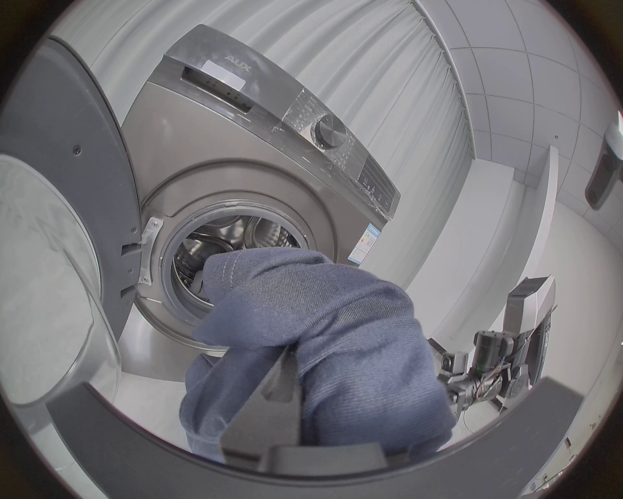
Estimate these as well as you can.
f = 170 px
pixel (446, 162)-pixel (276, 111) closer to camera: pixel (276, 111)
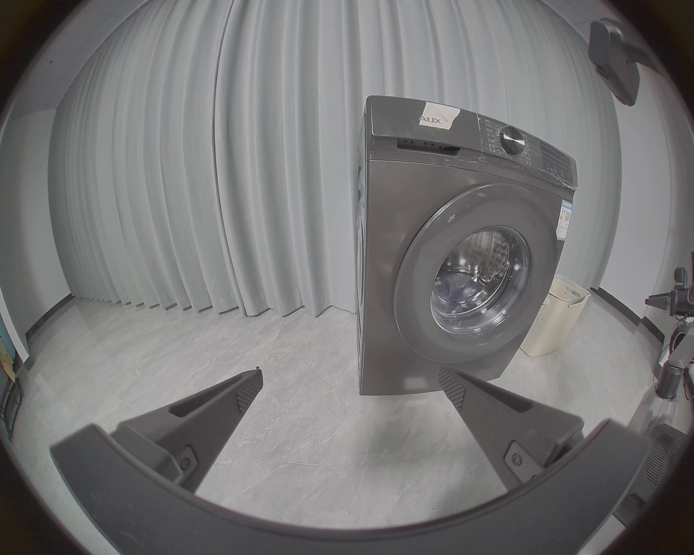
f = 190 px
pixel (291, 299)-pixel (333, 107) closer to camera: pixel (333, 107)
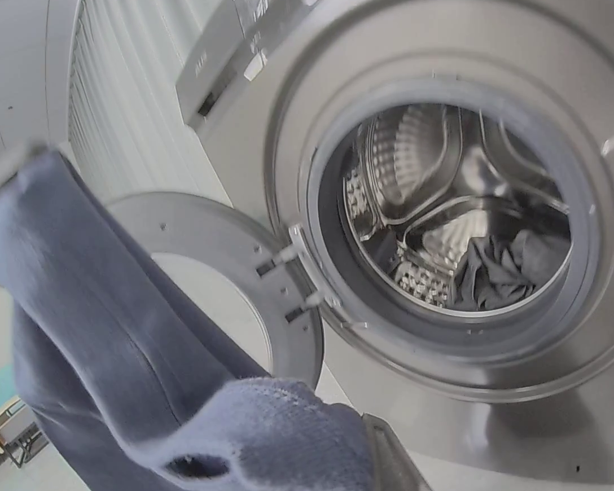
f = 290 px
pixel (551, 83)-pixel (566, 286) closer to camera: pixel (551, 83)
